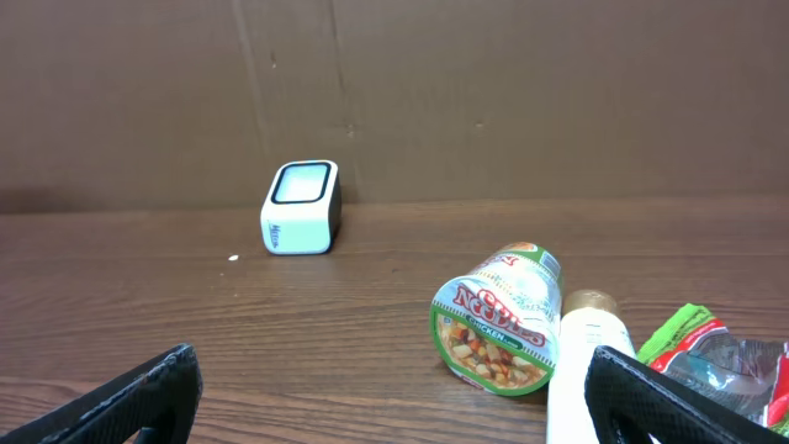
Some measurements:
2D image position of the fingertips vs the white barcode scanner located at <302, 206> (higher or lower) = lower
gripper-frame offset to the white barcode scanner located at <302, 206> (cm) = left 11, down 12, forward 39
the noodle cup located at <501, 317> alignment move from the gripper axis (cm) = right 7, down 10
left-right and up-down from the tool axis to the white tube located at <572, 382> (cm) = right 12, down 13
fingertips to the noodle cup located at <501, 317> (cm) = 20
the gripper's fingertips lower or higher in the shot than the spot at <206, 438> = higher
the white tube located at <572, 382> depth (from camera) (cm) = 26
